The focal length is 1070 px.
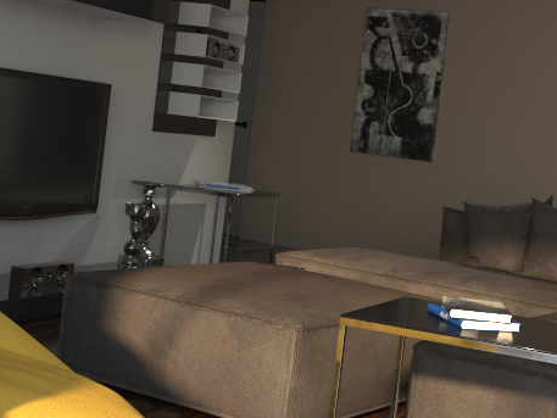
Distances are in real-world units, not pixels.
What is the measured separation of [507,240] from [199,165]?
2.54 meters

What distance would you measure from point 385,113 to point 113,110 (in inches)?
114

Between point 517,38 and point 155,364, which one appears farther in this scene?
point 517,38

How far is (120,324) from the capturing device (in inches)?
151

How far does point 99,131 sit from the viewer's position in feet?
19.2

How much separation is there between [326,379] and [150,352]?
622 millimetres

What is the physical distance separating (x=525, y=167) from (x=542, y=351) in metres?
5.55

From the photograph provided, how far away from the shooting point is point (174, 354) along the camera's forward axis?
3686 mm

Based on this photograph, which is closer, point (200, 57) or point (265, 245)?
point (200, 57)

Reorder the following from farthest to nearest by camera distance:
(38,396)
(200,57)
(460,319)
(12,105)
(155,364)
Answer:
(200,57)
(12,105)
(155,364)
(460,319)
(38,396)

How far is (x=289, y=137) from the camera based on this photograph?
904 cm

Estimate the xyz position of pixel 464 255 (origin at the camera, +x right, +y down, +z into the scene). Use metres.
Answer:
(0.95, 0.24, 5.43)

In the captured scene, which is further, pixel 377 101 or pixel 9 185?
pixel 377 101

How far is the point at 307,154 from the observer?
8.93 meters

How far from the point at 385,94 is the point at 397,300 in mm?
5664

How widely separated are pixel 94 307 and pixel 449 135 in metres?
4.73

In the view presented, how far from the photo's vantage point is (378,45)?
850 cm

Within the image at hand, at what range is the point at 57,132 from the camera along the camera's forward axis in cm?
556

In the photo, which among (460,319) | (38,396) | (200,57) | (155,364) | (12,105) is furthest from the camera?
(200,57)

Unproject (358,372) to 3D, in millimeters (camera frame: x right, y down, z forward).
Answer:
(276, 557, 3686)

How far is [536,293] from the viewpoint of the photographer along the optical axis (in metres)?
4.59

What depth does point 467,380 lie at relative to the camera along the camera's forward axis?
3168 mm

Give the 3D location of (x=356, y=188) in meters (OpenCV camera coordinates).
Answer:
(0.63, -0.17, 8.65)
